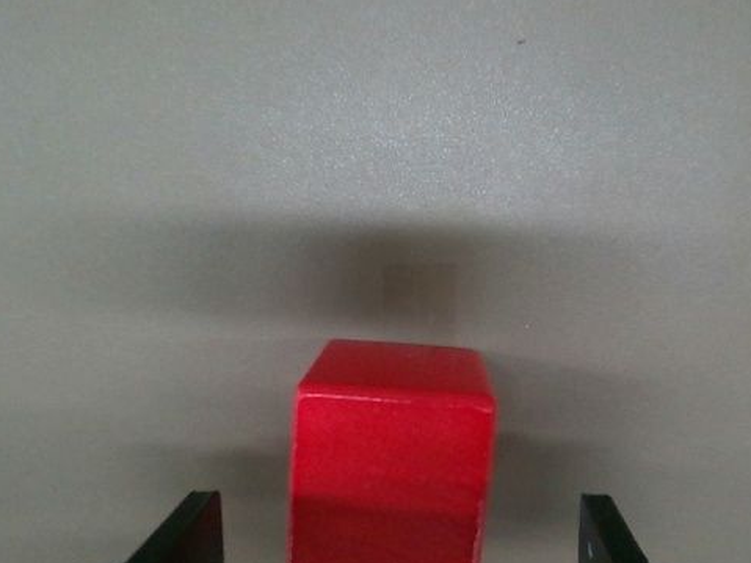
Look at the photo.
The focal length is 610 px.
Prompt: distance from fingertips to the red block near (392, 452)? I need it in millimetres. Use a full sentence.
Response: The red block near (392, 452) sits 40 mm from the gripper's fingertips.

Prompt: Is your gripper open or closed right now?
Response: It is open.

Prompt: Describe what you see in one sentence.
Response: A red block sits on a plain grey surface between the two dark fingers of my gripper, with soft shadows around it.

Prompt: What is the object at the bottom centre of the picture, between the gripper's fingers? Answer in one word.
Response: Block

